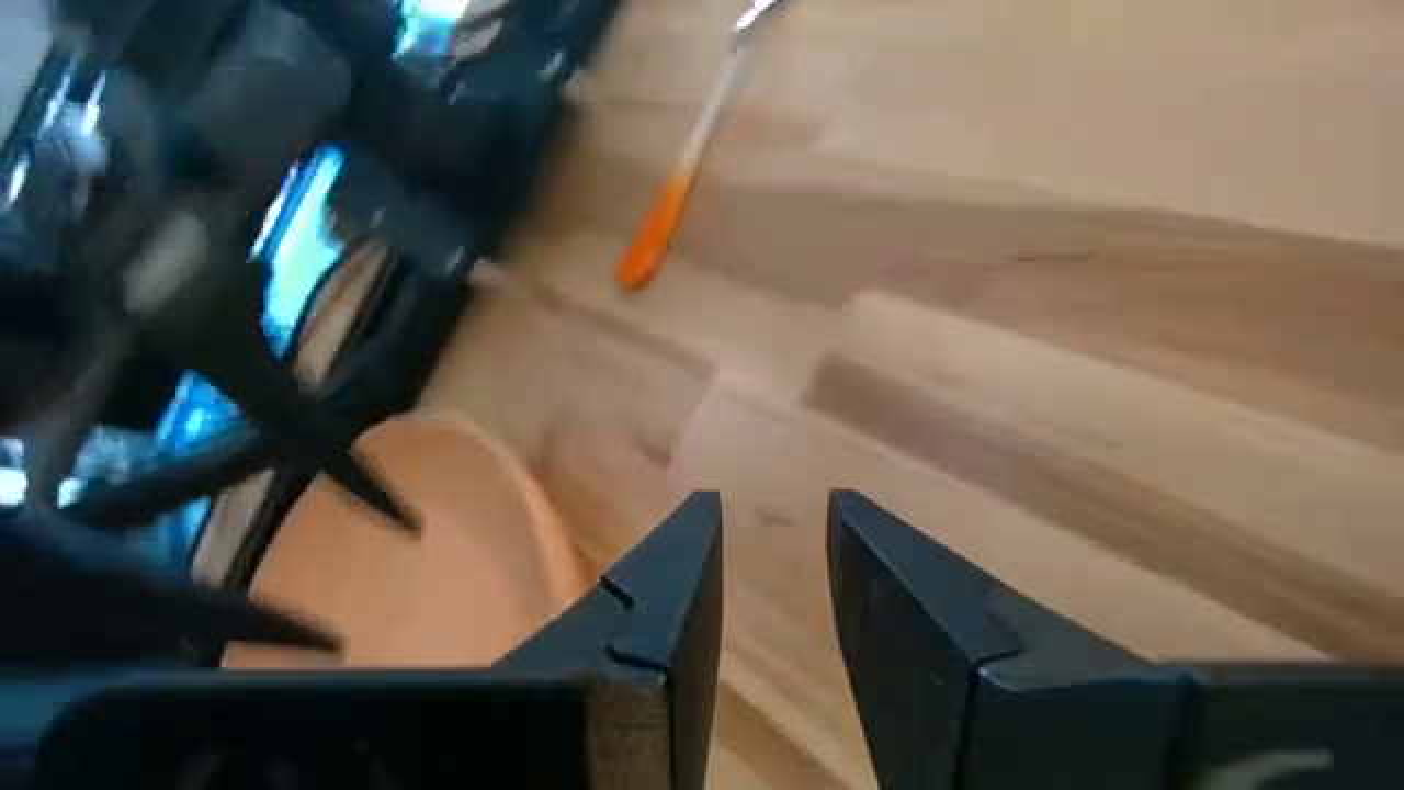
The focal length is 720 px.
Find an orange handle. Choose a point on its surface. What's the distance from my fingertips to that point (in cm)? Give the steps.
Where the fingertips would meet: pixel (778, 519), depth ≈ 10.9 cm
Orange handle: pixel (646, 253), depth ≈ 30.7 cm
Forward = object depth - fingertip depth = 30.7 - 10.9 = 19.8 cm
Right of the fingertips ≈ -3.8 cm
Down from the fingertips ≈ -8.1 cm
Total distance = √(forward² + right² + down²) = √(19.8² + (-3.8)² + (-8.1)²) = 21.7 cm
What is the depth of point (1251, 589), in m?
0.155
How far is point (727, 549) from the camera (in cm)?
23.9
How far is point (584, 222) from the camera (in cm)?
34.2
